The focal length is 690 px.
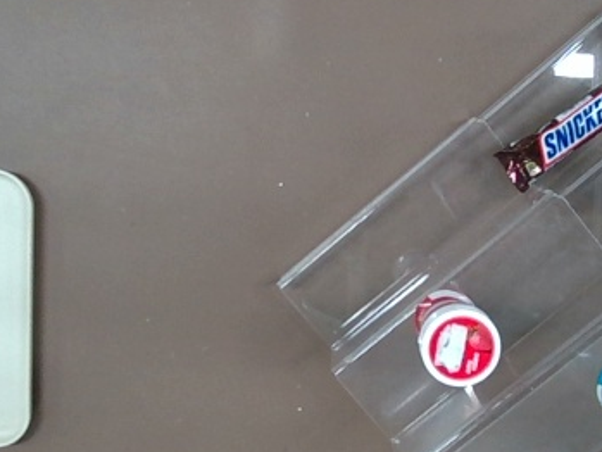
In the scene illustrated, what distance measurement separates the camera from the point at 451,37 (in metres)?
0.583

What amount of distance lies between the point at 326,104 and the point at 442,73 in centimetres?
10.3

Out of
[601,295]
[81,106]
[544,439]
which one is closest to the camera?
[544,439]

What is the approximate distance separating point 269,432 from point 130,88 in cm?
33.3

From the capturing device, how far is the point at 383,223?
0.600m

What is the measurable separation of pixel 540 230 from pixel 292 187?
0.724 ft

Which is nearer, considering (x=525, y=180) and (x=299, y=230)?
(x=525, y=180)

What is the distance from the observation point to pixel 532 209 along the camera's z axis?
22.76 inches

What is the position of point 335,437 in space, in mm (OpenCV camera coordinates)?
(32, 194, 623)

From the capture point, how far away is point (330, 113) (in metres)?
0.598

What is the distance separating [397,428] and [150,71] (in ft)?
1.244

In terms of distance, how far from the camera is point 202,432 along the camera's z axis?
0.639 metres

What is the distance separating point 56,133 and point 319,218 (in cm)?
24.5

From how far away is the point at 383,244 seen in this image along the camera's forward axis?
1.973 feet

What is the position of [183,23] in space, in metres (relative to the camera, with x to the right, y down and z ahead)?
(-0.100, -0.174, 0.605)

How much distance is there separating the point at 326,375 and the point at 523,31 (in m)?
0.346

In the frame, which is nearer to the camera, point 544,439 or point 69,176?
point 544,439

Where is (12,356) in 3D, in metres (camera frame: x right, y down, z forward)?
(-0.263, 0.120, 0.649)

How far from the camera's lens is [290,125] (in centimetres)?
60.3

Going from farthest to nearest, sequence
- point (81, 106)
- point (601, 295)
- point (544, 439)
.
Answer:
point (81, 106) > point (601, 295) > point (544, 439)

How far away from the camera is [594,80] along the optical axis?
566 millimetres

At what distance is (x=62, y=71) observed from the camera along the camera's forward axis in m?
0.622

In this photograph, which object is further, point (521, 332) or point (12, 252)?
point (12, 252)
